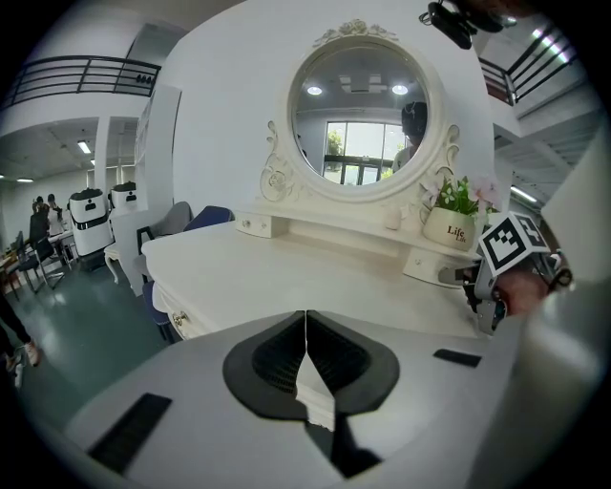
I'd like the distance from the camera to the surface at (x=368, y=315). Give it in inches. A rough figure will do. 7 in
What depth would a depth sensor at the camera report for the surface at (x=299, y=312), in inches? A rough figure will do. 4 in
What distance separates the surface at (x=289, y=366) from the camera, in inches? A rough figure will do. 3 in
